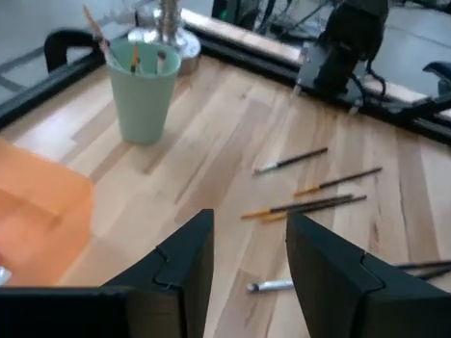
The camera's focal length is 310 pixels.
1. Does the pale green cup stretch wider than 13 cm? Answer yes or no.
no
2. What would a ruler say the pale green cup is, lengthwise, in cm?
12.2 cm
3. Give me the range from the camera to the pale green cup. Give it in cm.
33.8 cm
